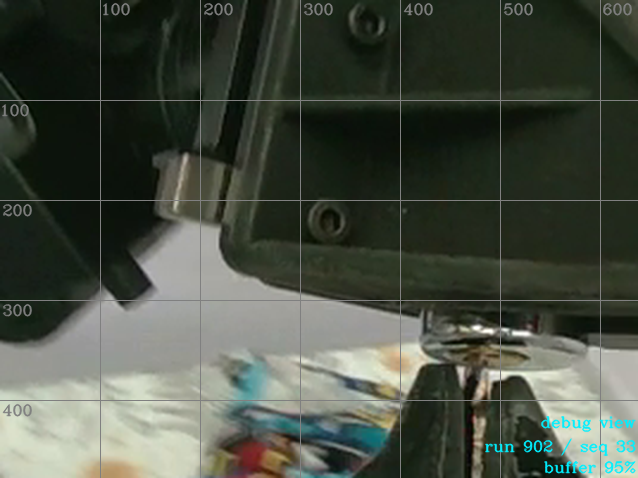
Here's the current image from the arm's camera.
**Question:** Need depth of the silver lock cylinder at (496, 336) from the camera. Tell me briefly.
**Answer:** Estimated at 0.132 meters.

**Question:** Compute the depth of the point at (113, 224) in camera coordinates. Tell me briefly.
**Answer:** Looks like 0.278 meters.

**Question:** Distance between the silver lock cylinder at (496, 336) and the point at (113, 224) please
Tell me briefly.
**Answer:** approx 0.165 meters

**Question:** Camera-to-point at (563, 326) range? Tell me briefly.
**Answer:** Close to 0.132 meters.

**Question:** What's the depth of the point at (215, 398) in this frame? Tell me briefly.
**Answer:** Roughly 0.943 meters.

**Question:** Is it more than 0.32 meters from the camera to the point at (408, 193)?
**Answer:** nope

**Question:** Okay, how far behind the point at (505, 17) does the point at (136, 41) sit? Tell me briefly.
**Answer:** Looks like 0.113 meters.

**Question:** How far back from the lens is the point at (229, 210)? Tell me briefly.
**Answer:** 0.154 meters or so.

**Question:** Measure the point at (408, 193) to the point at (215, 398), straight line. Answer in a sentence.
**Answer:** It comes to 0.819 meters.

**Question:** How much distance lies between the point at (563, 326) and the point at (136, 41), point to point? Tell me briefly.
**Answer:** Best guess: 0.150 meters.

